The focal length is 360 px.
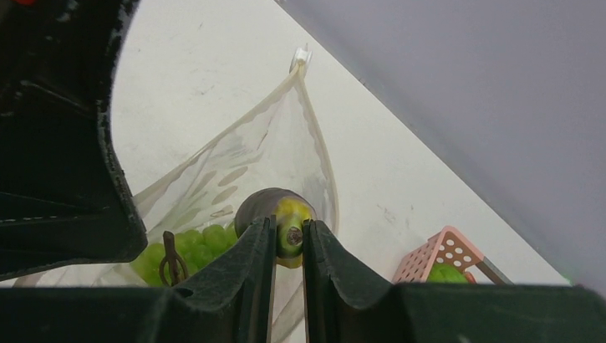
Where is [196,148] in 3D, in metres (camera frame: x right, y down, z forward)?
(-0.126, -0.027, 0.429)

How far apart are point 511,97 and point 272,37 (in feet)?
1.332

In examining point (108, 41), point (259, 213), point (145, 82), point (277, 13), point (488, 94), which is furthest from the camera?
point (277, 13)

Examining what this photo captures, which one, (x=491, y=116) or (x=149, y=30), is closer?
(x=149, y=30)

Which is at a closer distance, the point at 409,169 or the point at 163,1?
the point at 163,1

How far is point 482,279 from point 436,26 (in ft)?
1.311

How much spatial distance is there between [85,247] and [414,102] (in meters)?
0.655

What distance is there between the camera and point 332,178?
20.13 inches

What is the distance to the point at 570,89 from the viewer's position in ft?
1.791

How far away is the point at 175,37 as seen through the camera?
1.667 feet

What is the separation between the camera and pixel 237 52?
21.85 inches

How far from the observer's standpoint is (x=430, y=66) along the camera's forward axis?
642mm

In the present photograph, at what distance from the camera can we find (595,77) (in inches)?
20.53

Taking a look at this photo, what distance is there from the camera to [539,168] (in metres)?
0.633

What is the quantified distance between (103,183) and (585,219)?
0.769 metres

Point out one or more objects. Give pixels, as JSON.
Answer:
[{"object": "zipper strip", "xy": [316, 146]}]

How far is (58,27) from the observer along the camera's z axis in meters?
0.066

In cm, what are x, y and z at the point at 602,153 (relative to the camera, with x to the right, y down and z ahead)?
(46.5, -2.8, 56.8)
